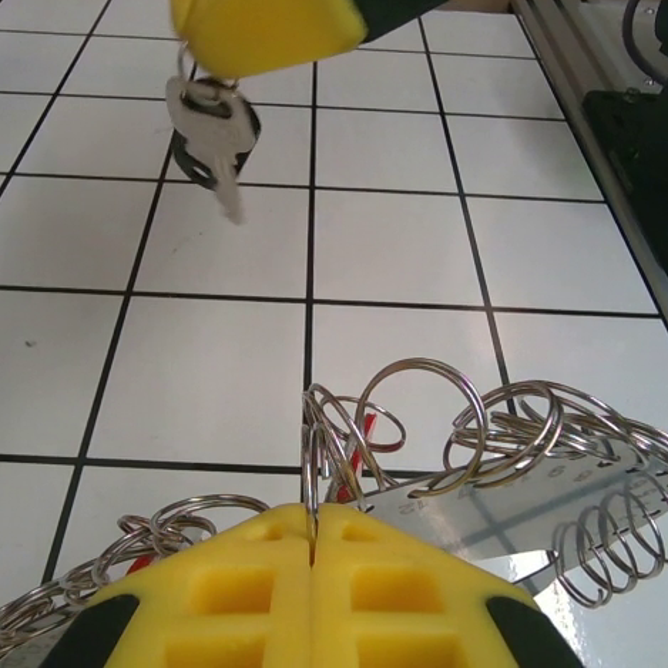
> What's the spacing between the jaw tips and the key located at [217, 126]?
10 centimeters
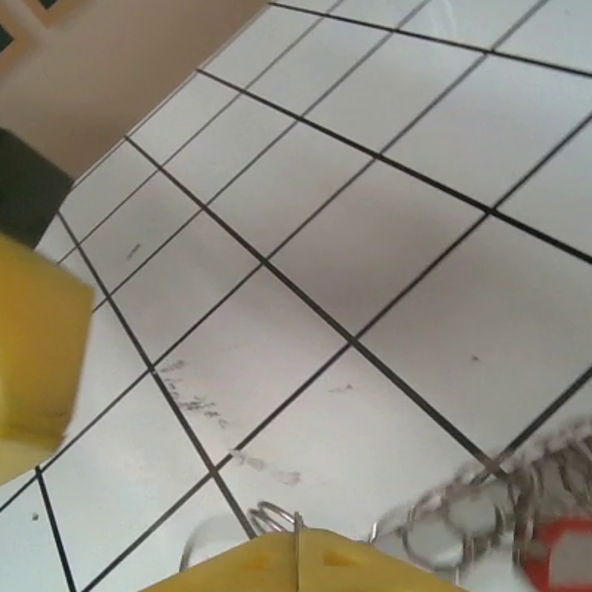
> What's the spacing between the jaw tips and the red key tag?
16 centimeters
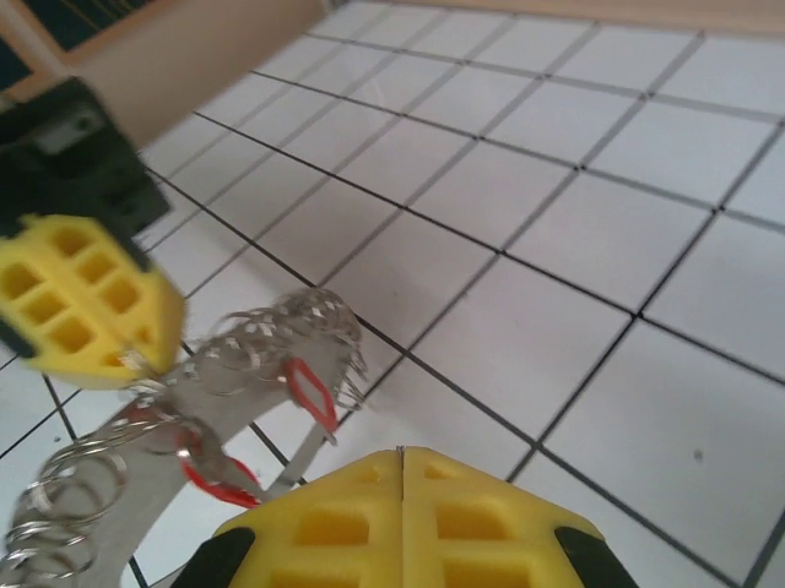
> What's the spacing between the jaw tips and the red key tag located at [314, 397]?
13 centimeters
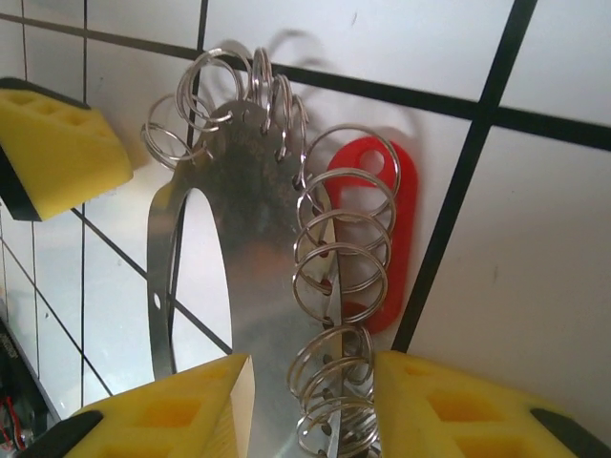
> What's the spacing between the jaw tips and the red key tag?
6 centimeters
